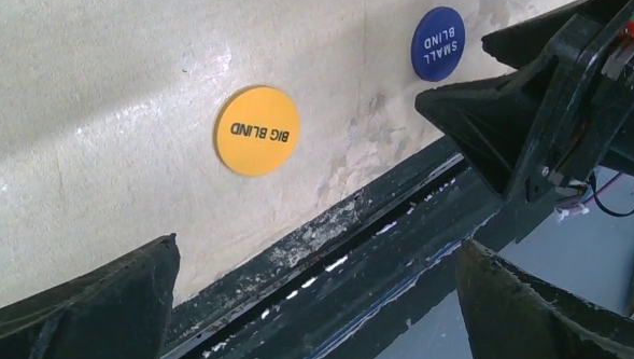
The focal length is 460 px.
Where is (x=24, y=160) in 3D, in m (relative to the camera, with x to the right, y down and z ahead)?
(-0.116, -0.008, 0.188)

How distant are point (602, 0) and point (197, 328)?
0.913ft

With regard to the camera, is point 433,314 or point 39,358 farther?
point 433,314

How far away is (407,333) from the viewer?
0.390 meters

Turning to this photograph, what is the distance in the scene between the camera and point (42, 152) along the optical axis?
0.625 feet

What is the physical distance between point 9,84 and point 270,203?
0.136 m

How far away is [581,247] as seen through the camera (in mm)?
555

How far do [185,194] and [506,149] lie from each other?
16.4 centimetres

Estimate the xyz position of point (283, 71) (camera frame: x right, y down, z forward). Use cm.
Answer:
(-1.7, -5.6, 24.0)

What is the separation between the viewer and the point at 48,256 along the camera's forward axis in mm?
207

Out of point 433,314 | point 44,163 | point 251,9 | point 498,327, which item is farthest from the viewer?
point 433,314

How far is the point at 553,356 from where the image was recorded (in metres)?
0.080

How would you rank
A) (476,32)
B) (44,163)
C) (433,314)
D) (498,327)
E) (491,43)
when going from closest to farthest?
(498,327), (44,163), (491,43), (476,32), (433,314)

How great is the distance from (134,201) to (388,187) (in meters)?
0.168

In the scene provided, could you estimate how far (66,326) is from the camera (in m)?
0.088

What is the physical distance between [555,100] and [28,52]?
0.665 ft

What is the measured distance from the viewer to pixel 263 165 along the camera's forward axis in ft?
0.819

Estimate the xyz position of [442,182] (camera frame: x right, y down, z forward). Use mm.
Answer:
(98, 2, 354)

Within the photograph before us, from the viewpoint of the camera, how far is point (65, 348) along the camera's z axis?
8.7cm

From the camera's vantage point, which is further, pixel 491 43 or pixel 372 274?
pixel 372 274

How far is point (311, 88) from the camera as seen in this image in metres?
0.253

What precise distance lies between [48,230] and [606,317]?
0.207 metres

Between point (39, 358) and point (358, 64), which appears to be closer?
point (39, 358)
